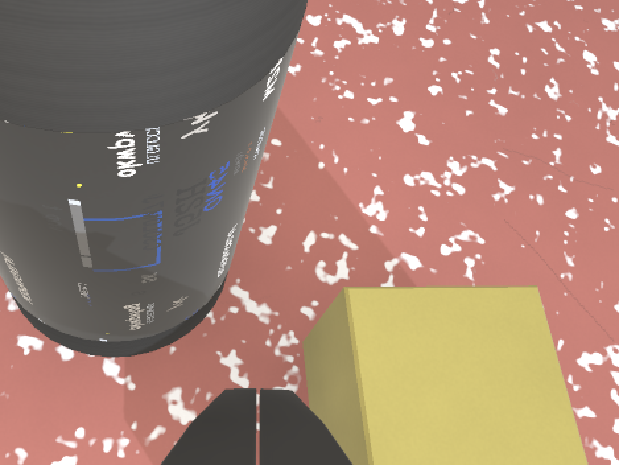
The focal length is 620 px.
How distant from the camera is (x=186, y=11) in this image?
0.215 ft

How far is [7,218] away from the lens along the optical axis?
3.98 inches

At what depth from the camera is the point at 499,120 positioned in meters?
0.24

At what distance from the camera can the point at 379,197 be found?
8.34 inches

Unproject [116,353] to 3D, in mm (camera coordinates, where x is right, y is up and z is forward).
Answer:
(-52, -33, 164)

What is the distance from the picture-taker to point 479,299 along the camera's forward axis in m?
0.15

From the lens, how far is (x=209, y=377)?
0.17 m

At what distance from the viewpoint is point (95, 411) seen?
16.0 cm

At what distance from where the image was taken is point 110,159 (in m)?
0.08

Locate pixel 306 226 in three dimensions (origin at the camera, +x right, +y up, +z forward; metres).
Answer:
(-0.001, 0.002, 0.200)

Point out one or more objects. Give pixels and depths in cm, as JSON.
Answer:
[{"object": "block", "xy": [457, 419], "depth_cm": 13.5}, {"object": "bottle", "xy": [91, 97], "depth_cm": 7.1}]
